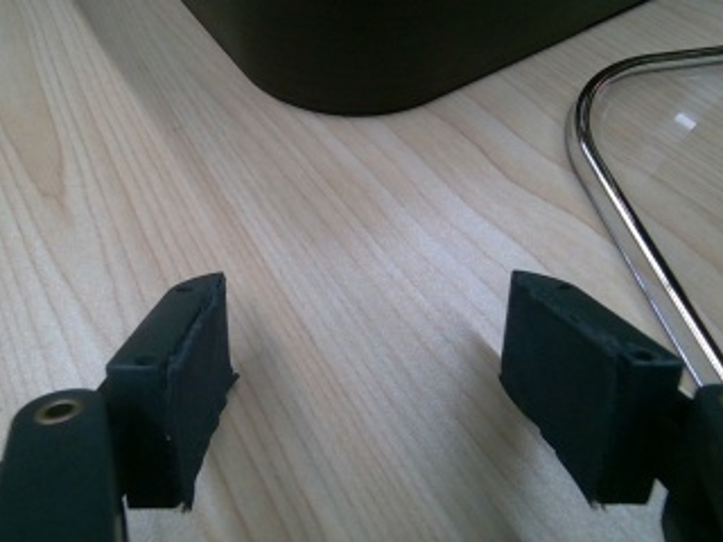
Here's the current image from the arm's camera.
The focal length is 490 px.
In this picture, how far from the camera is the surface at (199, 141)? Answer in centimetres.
Approx. 13.8 centimetres
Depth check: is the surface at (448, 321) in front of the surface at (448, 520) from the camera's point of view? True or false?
False
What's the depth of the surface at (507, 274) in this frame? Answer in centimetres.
Approx. 12.1 centimetres
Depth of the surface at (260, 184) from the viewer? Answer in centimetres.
Approx. 13.1 centimetres
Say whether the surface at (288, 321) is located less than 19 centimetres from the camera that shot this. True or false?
True
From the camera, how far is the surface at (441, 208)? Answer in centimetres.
Approx. 13.0 centimetres
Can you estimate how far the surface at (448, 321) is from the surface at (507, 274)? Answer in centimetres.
Approx. 2.0 centimetres
